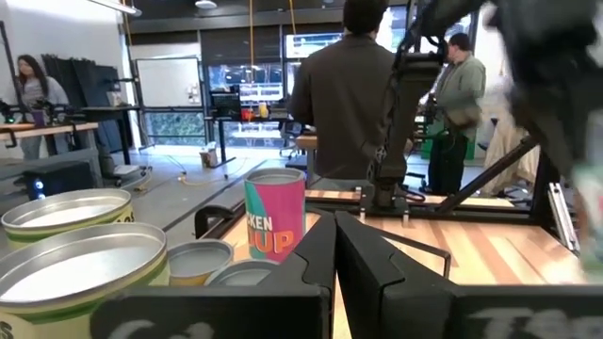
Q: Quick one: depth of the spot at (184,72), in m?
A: 4.82
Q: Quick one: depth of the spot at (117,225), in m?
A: 0.17
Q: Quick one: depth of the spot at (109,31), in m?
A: 4.46
